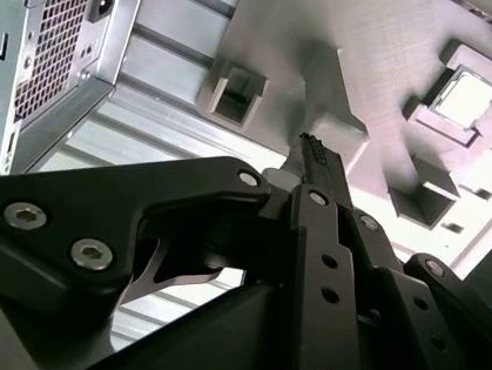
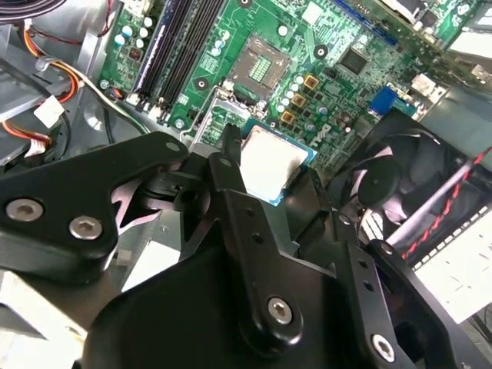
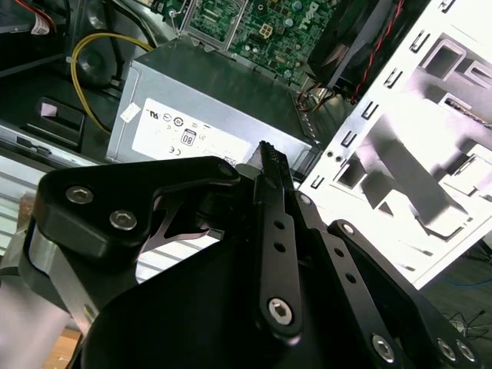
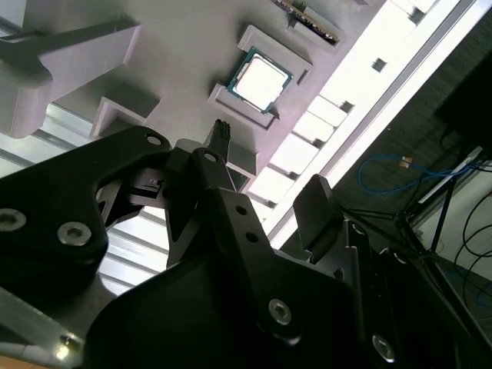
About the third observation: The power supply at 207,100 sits 8 inches from the camera.
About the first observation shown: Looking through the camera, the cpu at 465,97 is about 13 inches away.
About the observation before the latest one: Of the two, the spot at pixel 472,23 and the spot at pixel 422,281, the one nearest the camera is the spot at pixel 472,23.
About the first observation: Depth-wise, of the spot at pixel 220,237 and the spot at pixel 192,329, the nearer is the spot at pixel 192,329.
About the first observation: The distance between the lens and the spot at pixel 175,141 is 15 inches.
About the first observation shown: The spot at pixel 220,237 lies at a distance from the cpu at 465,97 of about 11 inches.
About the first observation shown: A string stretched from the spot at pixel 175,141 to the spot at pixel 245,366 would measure 13 inches.
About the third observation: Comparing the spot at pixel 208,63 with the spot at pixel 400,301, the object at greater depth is the spot at pixel 208,63.
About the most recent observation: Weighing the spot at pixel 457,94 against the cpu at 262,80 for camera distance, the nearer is the cpu at 262,80.
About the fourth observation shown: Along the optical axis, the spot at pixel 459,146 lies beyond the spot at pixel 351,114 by 37 inches.
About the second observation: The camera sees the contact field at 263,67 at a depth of 10 inches.
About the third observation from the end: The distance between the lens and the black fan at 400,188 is 8 inches.
